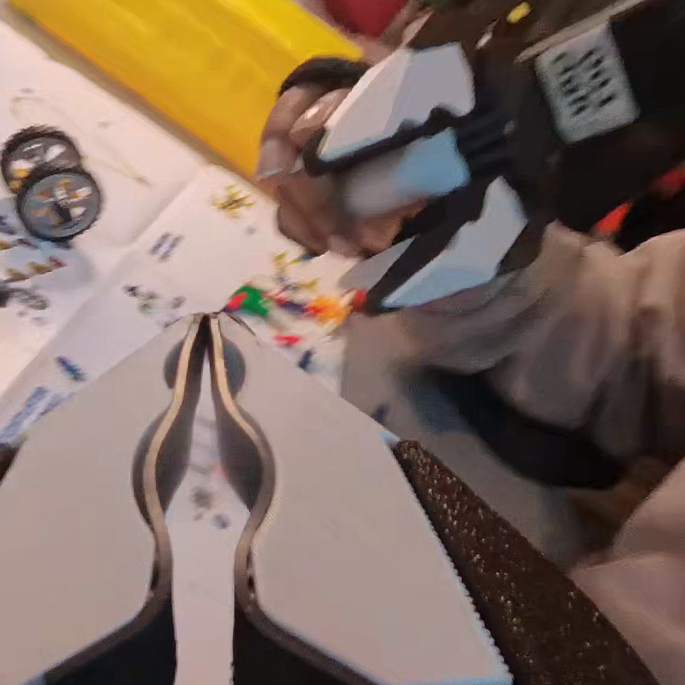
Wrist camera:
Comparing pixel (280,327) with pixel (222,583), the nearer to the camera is pixel (222,583).
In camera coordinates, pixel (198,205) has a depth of 0.45 metres.
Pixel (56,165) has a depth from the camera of 0.29 metres.
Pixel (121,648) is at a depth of 0.06 metres.
